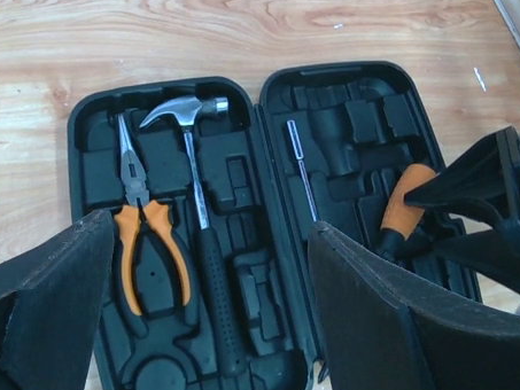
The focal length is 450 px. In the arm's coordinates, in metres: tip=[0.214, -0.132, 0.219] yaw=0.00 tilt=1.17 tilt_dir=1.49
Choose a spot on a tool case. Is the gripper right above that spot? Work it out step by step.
Tool case: at (358, 114)
Spot straight below the gripper: (161, 270)
Error right in the picture ≈ 0.158 m
Error up in the picture ≈ 0.136 m
Picture right, in the arm's axes = (cos(yaw), sin(yaw)) = (cos(0.00), sin(0.00)) = (1.000, 0.000)
Picture up, in the arm's axes = (-sin(yaw), cos(yaw)) = (0.000, 1.000)
Move = error right · picture right + error up · picture up = 0.158 · (1.000, 0.000) + 0.136 · (0.000, 1.000) = (0.158, 0.136) m
Goal = tip + move = (0.214, -0.132) + (0.158, 0.136) = (0.372, 0.004) m
Distance to move = √(0.158² + 0.136²) = 0.208 m
Lined up (within 0.02 m)? 0.208 ≥ 0.02, so no
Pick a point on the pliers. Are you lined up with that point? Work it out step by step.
Pliers: at (131, 169)
Spot straight below the gripper: (161, 270)
Error right in the picture ≈ -0.027 m
Error up in the picture ≈ 0.072 m
Picture right, in the arm's axes = (cos(yaw), sin(yaw)) = (cos(0.00), sin(0.00)) = (1.000, 0.000)
Picture up, in the arm's axes = (-sin(yaw), cos(yaw)) = (0.000, 1.000)
Move = error right · picture right + error up · picture up = -0.027 · (1.000, 0.000) + 0.072 · (0.000, 1.000) = (-0.027, 0.072) m
Goal = tip + move = (0.214, -0.132) + (-0.027, 0.072) = (0.187, -0.060) m
Distance to move = √((-0.027)² + 0.072²) = 0.077 m
Lined up (within 0.02 m)? 0.077 ≥ 0.02, so no
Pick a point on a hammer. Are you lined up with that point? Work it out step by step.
Hammer: at (185, 108)
Spot straight below the gripper: (161, 270)
Error right in the picture ≈ 0.010 m
Error up in the picture ≈ 0.124 m
Picture right, in the arm's axes = (cos(yaw), sin(yaw)) = (cos(0.00), sin(0.00)) = (1.000, 0.000)
Picture up, in the arm's axes = (-sin(yaw), cos(yaw)) = (0.000, 1.000)
Move = error right · picture right + error up · picture up = 0.010 · (1.000, 0.000) + 0.124 · (0.000, 1.000) = (0.010, 0.124) m
Goal = tip + move = (0.214, -0.132) + (0.010, 0.124) = (0.224, -0.008) m
Distance to move = √(0.010² + 0.124²) = 0.124 m
Lined up (within 0.02 m)? 0.124 ≥ 0.02, so no
